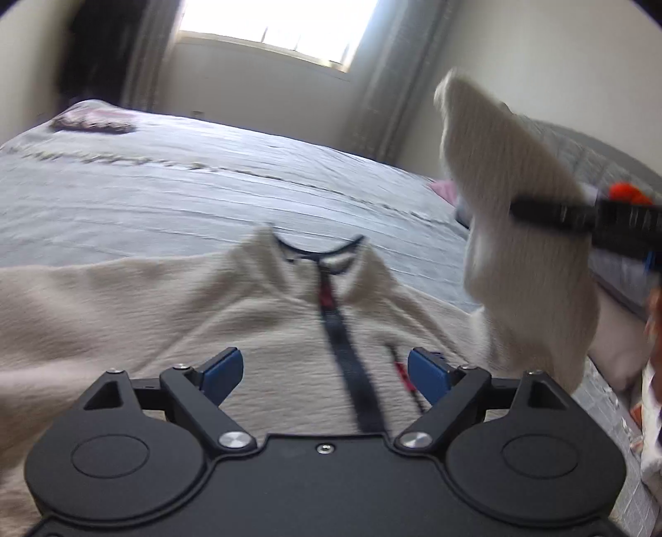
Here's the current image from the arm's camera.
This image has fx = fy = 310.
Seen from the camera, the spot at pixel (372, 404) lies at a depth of 25.0 centimetres.
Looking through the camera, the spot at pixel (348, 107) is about 209.9 centimetres away.
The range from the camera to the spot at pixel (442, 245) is 73.0 centimetres.
